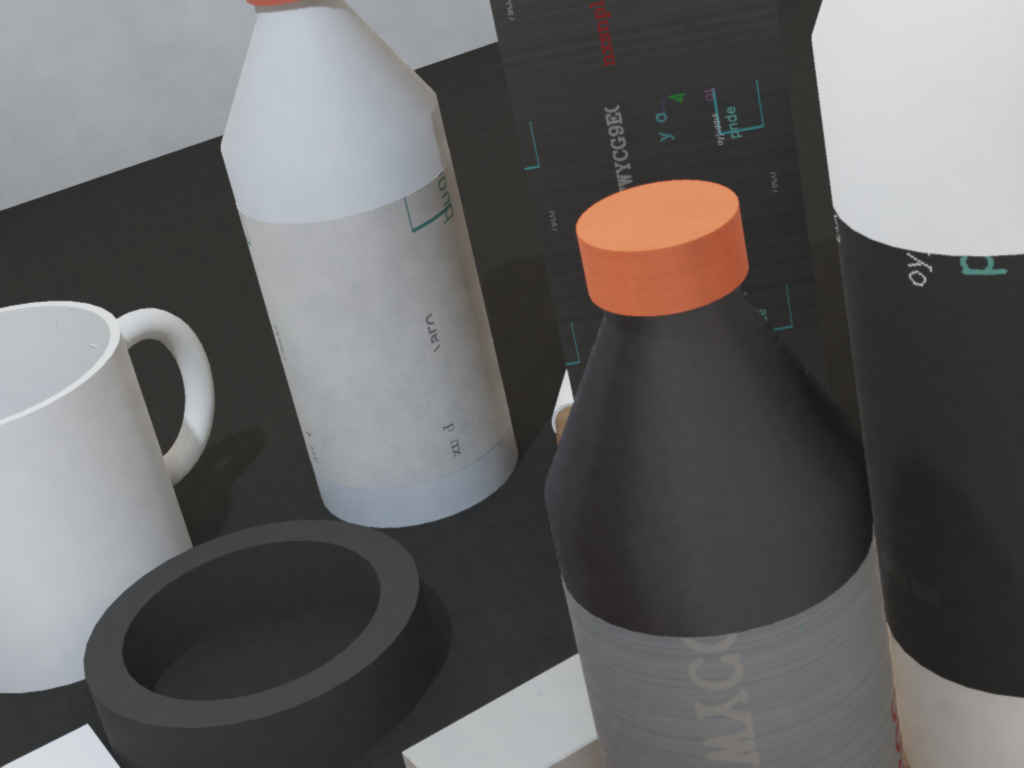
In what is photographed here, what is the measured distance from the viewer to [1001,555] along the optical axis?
0.406 metres

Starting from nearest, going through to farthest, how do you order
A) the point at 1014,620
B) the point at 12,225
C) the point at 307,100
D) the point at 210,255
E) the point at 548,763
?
the point at 1014,620 → the point at 548,763 → the point at 307,100 → the point at 210,255 → the point at 12,225

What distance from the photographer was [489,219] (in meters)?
0.826

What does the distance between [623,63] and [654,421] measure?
16.7 cm

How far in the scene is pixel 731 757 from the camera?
0.367 meters

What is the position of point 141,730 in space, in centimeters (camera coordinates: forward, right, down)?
(51.2, -10.0, 9.3)

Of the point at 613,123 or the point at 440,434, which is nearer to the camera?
the point at 613,123

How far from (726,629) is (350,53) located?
0.268m

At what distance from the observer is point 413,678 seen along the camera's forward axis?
530mm

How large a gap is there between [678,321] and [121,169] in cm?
68.4

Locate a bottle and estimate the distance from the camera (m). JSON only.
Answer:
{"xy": [713, 514], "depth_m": 0.345}

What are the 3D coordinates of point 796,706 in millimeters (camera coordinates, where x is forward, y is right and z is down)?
(363, 54, 62)

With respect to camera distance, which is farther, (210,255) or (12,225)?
(12,225)

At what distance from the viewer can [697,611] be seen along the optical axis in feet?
1.153

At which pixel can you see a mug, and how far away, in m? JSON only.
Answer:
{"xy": [84, 476], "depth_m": 0.555}

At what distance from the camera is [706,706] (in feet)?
1.188

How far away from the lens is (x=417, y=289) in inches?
22.93

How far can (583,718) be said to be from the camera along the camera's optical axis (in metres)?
0.482

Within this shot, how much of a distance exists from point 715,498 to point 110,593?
27.9 cm
